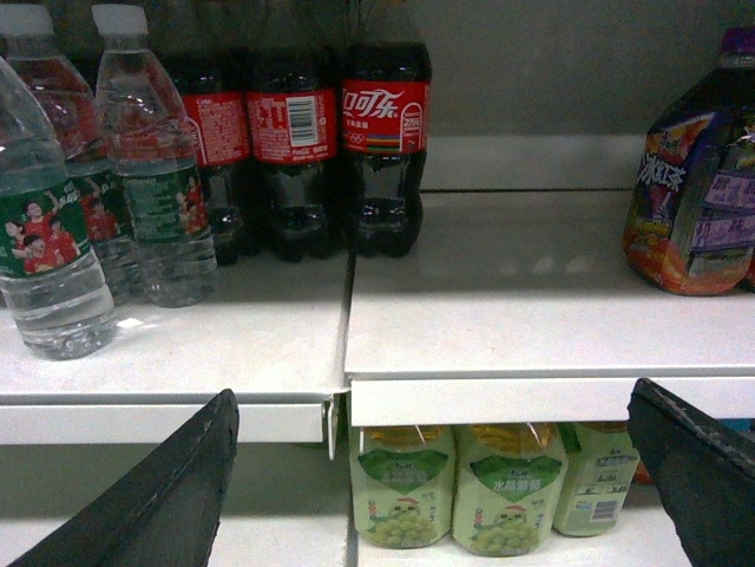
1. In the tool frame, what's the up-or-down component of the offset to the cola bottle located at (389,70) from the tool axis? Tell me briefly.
Just 3.3 cm up.
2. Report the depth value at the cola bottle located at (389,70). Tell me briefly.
39.4 cm, roughly.
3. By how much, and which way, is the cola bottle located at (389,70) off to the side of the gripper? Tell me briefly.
It's 1.2 cm left.
